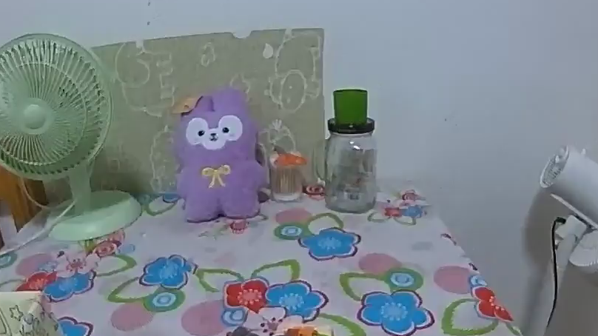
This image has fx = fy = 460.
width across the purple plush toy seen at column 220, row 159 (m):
0.134
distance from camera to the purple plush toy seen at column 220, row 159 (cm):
68.7
